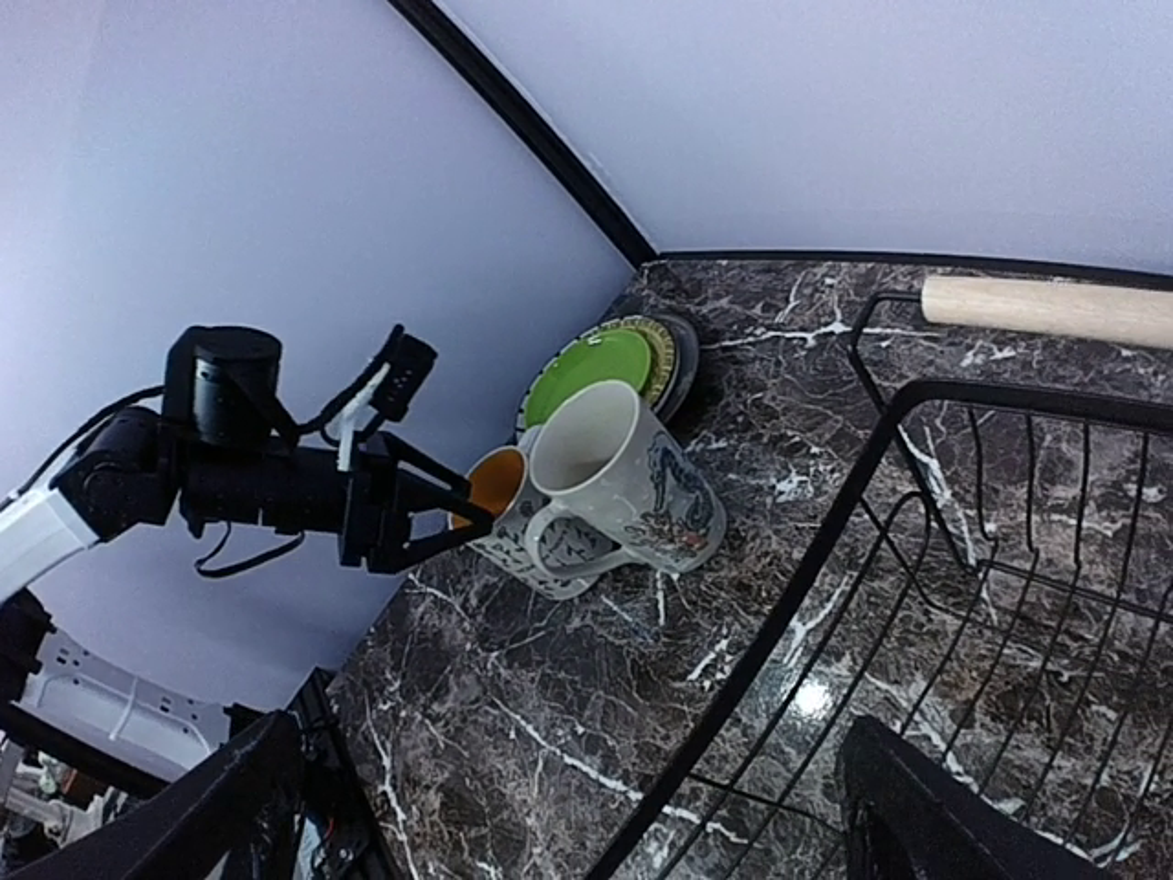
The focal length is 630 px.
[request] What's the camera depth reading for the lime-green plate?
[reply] 63.7 centimeters
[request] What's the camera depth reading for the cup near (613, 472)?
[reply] 38.4 centimeters
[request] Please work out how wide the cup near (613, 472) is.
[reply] 12.3 centimeters
